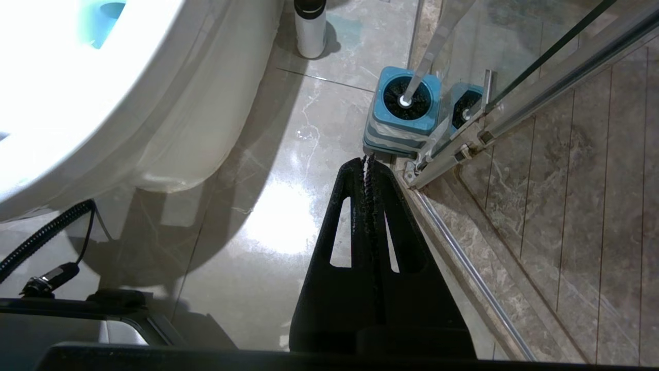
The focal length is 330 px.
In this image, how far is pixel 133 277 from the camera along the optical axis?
2.048ft

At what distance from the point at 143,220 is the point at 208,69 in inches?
14.43

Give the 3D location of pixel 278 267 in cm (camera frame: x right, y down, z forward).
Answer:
(-9.8, 15.5, 64.1)

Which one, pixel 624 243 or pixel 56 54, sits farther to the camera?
pixel 624 243

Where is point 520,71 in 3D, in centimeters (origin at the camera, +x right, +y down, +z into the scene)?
(17.4, -10.6, 29.9)

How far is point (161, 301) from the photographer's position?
0.617 meters

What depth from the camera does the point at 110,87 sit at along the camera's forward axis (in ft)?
0.883

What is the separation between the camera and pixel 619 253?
25.87 inches

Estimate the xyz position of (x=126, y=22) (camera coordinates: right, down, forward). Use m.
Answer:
(-0.175, -0.142, 0.283)

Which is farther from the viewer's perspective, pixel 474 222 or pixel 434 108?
pixel 474 222

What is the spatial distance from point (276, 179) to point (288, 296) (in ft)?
0.752

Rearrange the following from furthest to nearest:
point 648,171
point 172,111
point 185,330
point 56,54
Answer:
point 648,171 > point 185,330 > point 56,54 > point 172,111

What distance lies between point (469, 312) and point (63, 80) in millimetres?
753

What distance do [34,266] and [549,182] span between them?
3.385 feet

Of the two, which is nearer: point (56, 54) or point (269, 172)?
point (56, 54)

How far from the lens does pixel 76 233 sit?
2.100 ft

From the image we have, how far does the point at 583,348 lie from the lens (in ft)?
2.016

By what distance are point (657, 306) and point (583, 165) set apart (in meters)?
0.303

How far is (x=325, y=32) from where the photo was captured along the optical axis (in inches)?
26.87

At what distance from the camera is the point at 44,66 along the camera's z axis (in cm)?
43.5

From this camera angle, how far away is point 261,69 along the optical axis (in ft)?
2.299

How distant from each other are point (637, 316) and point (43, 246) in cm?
115.8

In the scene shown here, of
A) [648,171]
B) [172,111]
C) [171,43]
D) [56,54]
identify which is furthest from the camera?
[648,171]
